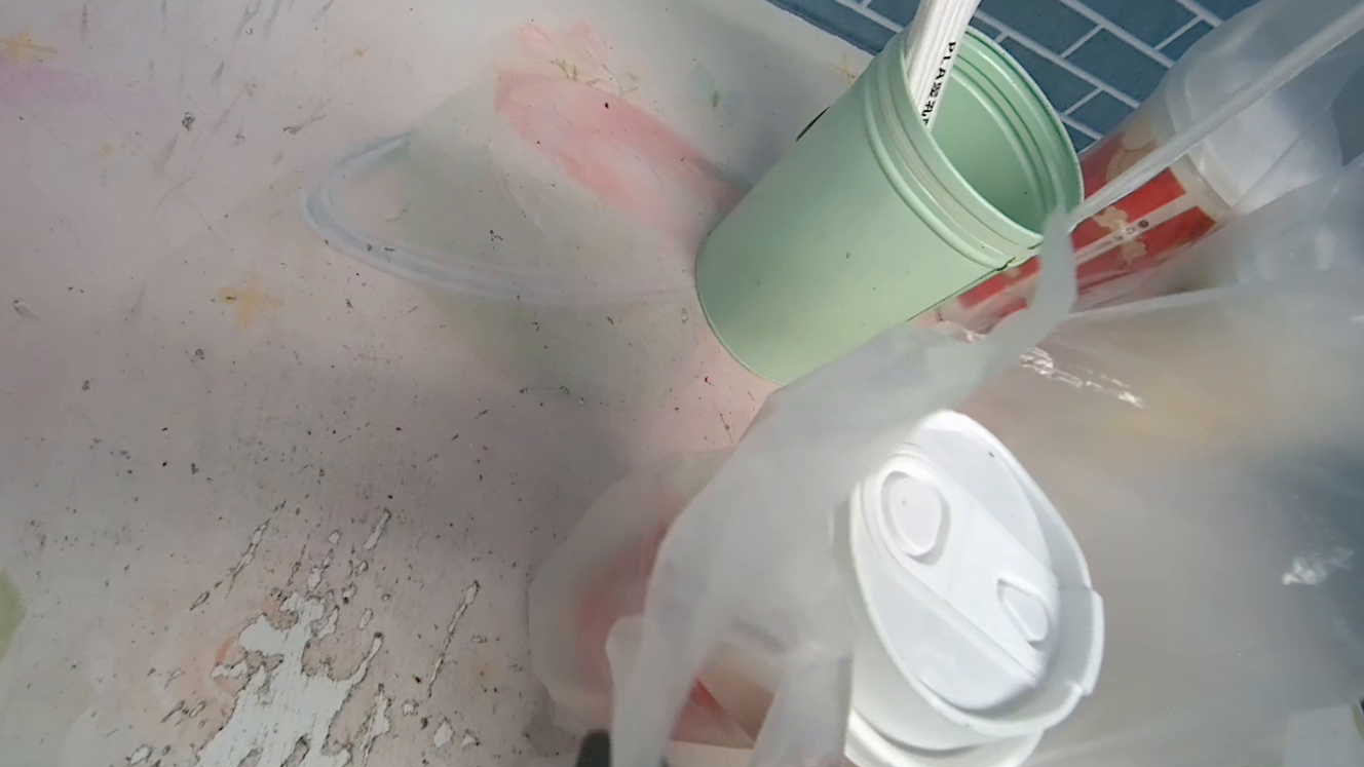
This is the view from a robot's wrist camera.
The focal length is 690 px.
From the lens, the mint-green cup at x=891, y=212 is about 28 cm away.
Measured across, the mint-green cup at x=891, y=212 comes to 9 cm.
